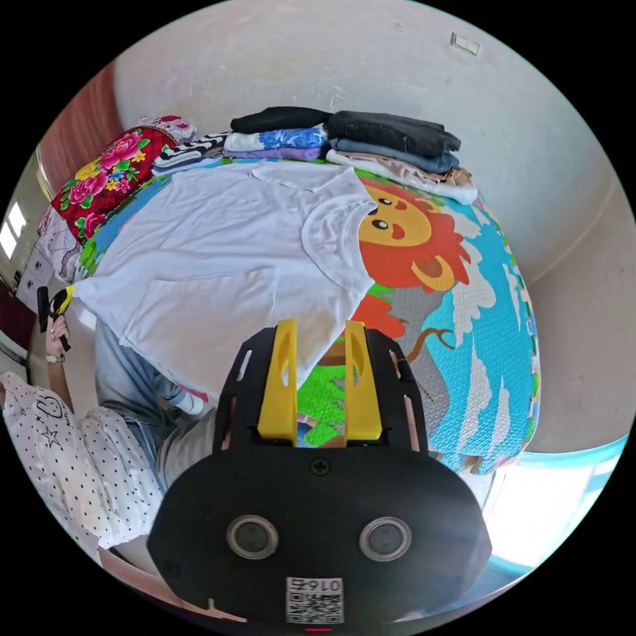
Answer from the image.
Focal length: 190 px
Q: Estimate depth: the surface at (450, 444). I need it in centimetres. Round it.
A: 17
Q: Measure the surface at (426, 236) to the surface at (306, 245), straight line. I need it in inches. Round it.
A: 10
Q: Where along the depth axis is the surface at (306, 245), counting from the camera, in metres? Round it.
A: 0.28
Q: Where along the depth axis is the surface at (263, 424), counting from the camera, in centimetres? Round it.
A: 6
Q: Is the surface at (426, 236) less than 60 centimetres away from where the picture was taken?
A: yes
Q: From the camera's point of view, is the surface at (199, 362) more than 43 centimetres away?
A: no
